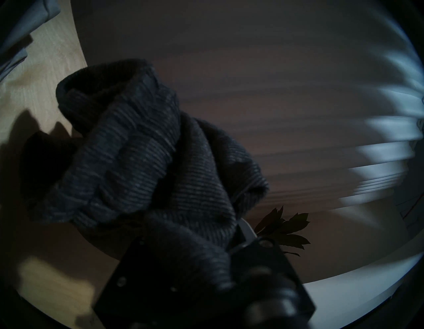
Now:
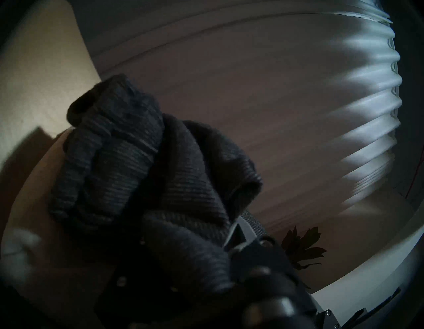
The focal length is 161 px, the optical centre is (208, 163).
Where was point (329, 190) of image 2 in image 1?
[333, 179]
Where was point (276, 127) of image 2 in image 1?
[297, 72]
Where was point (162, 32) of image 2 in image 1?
out of view
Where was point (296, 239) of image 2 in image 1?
[279, 220]
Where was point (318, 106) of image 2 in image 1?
[351, 67]
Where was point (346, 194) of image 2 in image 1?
[348, 191]
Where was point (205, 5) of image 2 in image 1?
out of view
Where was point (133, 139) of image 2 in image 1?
moved
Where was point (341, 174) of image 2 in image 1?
[352, 165]
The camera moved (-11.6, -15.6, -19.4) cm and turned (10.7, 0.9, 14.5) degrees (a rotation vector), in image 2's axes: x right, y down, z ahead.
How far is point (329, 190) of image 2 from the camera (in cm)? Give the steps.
In image 1: (333, 179)
Lens distortion: too large to triangulate
Depth ≈ 132.8 cm
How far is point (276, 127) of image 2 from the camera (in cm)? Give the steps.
In image 1: (297, 72)
Lens distortion: too large to triangulate
Depth ≈ 94.7 cm
